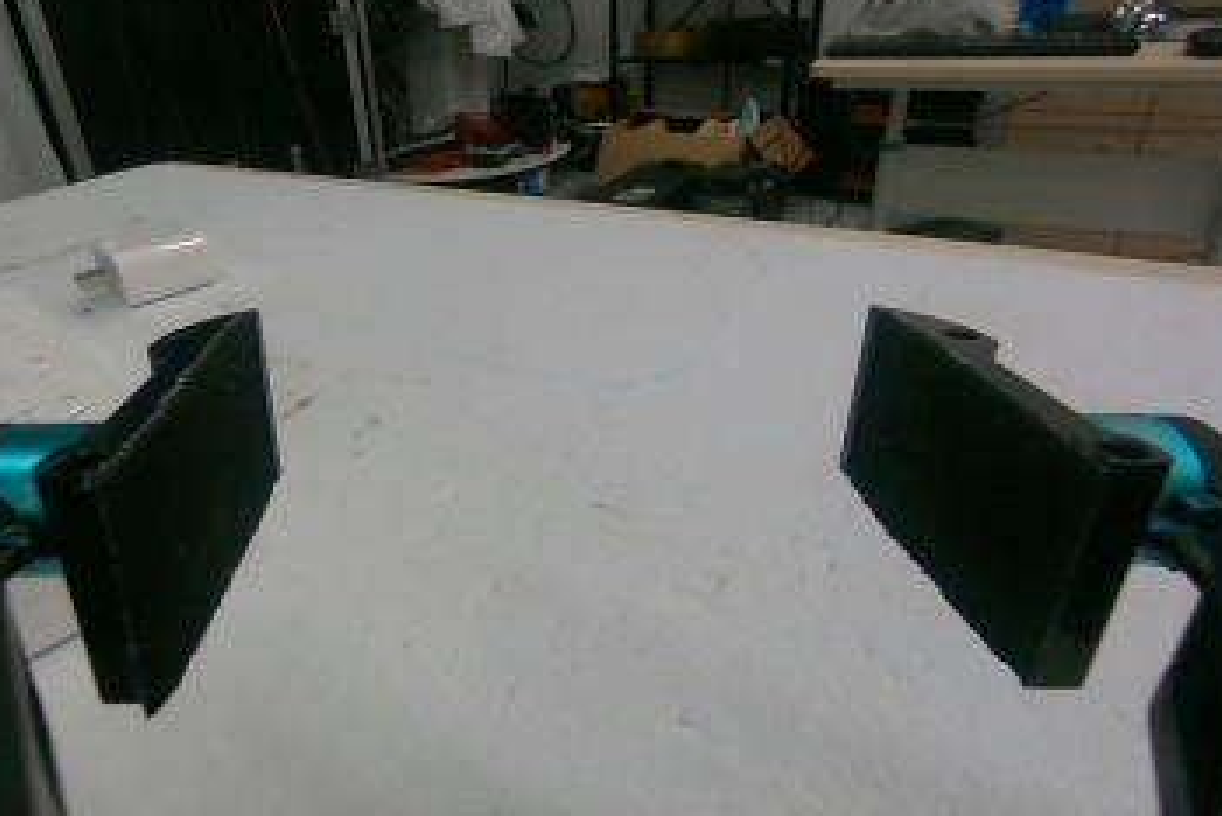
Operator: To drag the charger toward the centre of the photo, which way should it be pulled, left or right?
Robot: right
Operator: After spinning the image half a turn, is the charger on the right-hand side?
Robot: yes
